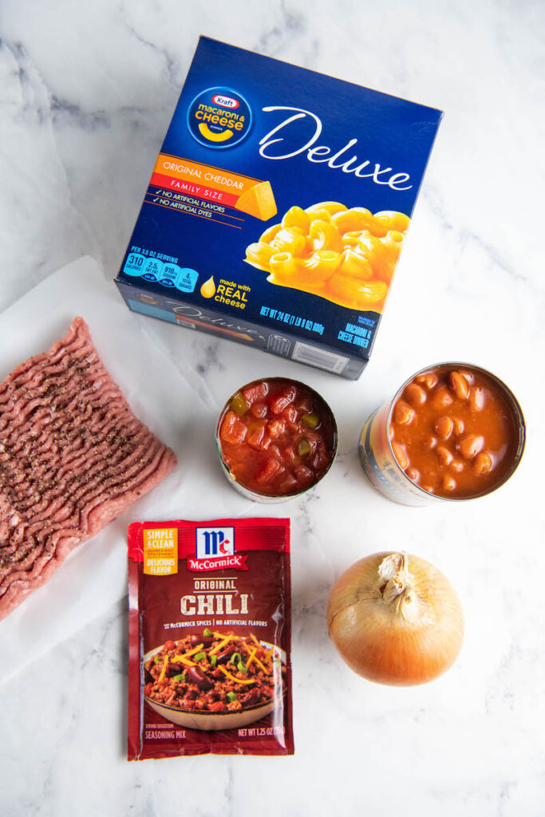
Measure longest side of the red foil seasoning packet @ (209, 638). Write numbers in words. Fourteen centimetres
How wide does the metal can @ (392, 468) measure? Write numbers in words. Seven centimetres
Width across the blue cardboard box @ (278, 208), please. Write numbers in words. Sixteen centimetres
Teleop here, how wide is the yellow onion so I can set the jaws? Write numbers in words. Eight centimetres
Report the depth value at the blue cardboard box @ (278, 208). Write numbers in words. Forty-seven centimetres
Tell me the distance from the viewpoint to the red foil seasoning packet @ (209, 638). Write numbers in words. Fifty centimetres
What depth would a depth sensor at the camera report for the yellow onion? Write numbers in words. Forty-four centimetres
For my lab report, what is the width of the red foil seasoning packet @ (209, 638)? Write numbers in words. Ten centimetres
